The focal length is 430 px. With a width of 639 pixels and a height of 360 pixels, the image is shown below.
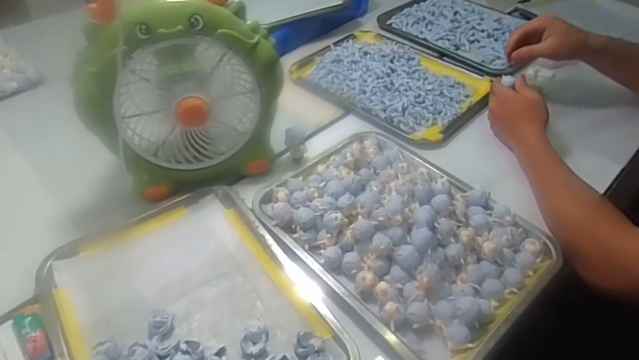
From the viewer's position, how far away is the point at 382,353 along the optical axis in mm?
464

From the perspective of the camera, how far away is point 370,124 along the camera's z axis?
73.7 cm

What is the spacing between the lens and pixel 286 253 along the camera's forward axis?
54.9 cm

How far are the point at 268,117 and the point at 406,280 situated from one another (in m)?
0.29

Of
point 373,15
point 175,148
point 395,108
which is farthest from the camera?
point 373,15

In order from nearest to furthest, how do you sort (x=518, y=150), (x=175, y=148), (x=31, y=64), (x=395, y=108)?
(x=175, y=148) < (x=518, y=150) < (x=395, y=108) < (x=31, y=64)

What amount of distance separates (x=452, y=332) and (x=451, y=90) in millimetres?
490

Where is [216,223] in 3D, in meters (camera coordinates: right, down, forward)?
(-0.144, 0.061, 0.597)

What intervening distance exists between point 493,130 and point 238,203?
0.44 meters

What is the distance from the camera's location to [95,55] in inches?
19.45

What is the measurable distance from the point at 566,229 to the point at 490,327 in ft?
0.67

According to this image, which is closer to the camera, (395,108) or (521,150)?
(521,150)

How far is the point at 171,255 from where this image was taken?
56.2 centimetres

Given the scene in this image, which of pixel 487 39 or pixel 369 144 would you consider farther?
pixel 487 39

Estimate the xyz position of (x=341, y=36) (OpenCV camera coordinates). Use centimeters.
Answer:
(4.9, -32.1, 95.5)

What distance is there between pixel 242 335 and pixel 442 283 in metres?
0.23

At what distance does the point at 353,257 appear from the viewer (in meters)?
0.54

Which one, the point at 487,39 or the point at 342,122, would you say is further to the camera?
the point at 487,39

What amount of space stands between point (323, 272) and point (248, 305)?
98 mm

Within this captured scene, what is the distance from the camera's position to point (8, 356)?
1.512 ft

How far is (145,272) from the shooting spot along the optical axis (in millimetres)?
544

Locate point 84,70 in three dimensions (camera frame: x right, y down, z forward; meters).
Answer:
(-0.275, -0.128, 0.499)

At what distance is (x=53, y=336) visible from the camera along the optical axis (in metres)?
0.47
